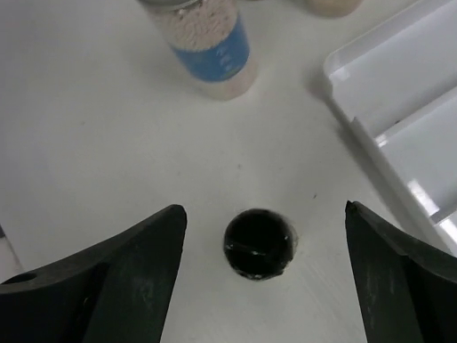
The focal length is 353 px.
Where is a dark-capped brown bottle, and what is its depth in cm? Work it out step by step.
Position in the image: (261, 242)
Endpoints: (225, 233), (294, 256)
Apparent size = sqrt((294 - 225)^2 + (256 - 233)^2) = 73 px
True size ≈ 4.1 cm
Distance = focal length * true size / apparent size = 353 * 4.1 / 73 = 19.8 cm
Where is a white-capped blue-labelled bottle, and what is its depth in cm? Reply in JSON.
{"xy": [200, 25], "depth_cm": 22.1}
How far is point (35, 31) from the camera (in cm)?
36.4
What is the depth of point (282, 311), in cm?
28.9
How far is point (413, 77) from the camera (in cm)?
31.6
